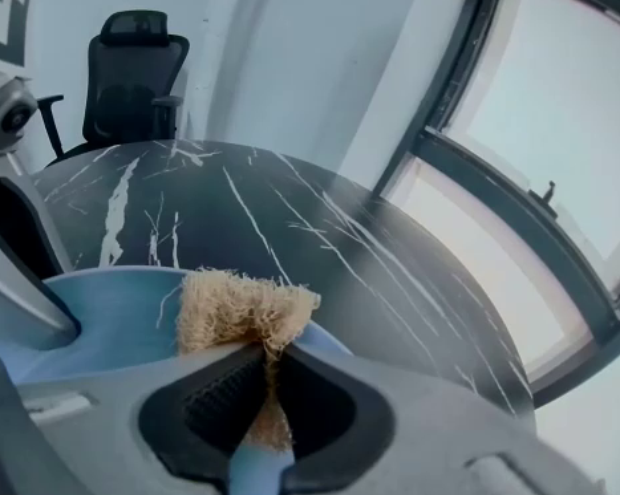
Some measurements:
1. Which has the larger depth value, the spot at pixel (272,353) or the spot at pixel (414,356)?
A) the spot at pixel (272,353) B) the spot at pixel (414,356)
B) the spot at pixel (414,356)
2. Which has the larger depth value, the spot at pixel (333,264) or the spot at pixel (392,345)?
A) the spot at pixel (392,345) B) the spot at pixel (333,264)
B) the spot at pixel (333,264)
3. Which has the larger depth value, the spot at pixel (437,104) or the spot at pixel (284,275)?
A) the spot at pixel (437,104) B) the spot at pixel (284,275)
A) the spot at pixel (437,104)
